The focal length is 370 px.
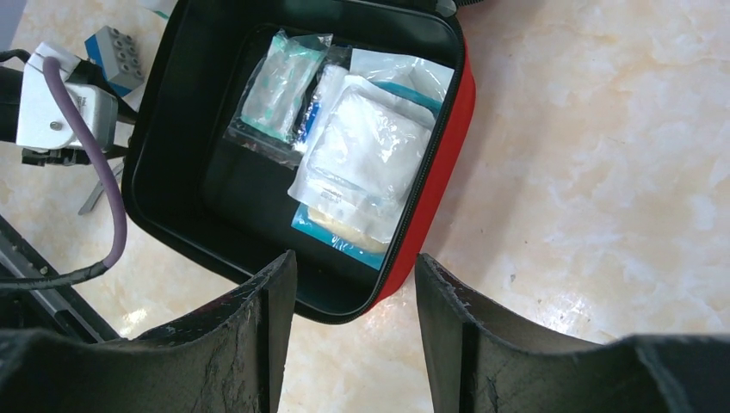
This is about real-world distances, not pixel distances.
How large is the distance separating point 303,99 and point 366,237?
138 millimetres

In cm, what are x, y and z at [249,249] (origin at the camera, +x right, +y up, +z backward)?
(-10.4, -3.6, -33.3)

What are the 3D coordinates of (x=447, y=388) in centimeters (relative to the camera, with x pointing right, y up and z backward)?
(2.1, -4.6, -9.4)

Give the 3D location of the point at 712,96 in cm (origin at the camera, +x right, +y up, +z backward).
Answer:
(24.2, 7.8, -25.7)

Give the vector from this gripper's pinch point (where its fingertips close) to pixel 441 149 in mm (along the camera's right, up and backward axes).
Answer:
(54, 60, -95)

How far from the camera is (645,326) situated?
0.27 metres

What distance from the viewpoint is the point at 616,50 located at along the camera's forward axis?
278mm

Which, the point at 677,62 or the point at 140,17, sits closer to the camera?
the point at 677,62

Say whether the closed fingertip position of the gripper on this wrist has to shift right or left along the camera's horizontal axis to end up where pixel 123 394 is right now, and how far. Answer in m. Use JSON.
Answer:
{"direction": "left", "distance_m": 0.026}

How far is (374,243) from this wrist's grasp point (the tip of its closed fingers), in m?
0.16

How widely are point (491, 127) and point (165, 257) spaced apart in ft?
1.21

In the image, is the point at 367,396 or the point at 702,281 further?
the point at 367,396

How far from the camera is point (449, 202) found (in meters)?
0.32

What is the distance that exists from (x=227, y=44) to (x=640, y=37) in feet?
1.16

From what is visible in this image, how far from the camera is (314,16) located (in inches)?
12.30

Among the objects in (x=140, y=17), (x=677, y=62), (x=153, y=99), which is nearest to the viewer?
(x=677, y=62)

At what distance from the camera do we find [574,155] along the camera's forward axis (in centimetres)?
28.5

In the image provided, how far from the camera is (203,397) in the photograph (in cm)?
6.1

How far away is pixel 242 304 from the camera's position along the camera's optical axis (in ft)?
0.30

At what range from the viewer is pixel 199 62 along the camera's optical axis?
0.34 metres

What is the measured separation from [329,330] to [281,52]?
0.27 meters

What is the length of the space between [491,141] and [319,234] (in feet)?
0.54

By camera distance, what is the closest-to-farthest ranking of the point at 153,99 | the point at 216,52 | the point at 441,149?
the point at 441,149 → the point at 153,99 → the point at 216,52

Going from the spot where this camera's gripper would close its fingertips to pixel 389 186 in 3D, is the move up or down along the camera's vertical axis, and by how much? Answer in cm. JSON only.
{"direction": "up", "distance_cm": 3.8}

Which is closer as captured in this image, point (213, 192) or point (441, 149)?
point (441, 149)

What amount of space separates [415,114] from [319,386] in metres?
0.26

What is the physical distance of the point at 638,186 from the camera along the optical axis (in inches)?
10.62
